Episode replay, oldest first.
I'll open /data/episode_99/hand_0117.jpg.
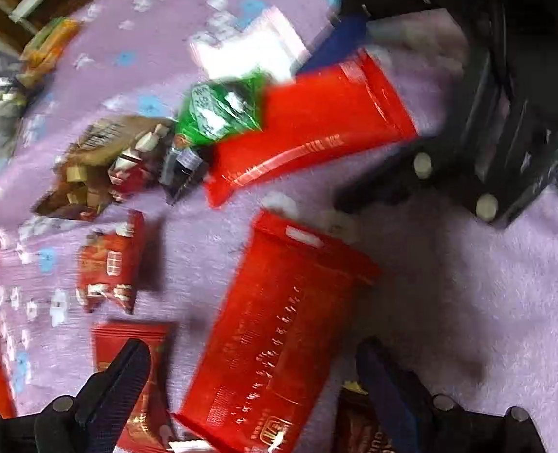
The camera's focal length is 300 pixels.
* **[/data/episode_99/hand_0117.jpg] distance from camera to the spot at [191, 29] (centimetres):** 24
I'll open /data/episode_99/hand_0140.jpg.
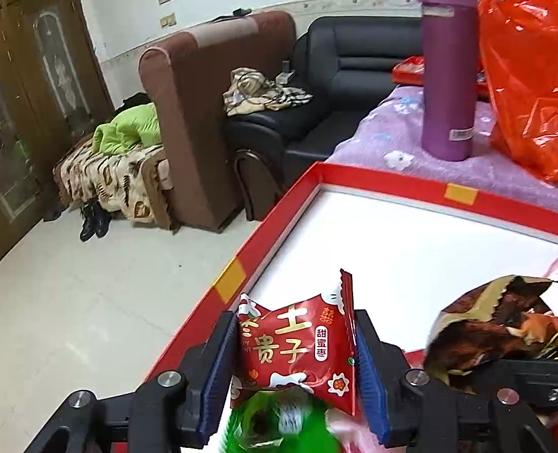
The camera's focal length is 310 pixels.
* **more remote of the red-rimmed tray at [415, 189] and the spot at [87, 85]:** spot at [87, 85]
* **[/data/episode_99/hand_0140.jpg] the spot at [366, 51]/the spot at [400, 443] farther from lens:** spot at [366, 51]
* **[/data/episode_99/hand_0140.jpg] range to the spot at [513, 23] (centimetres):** 22
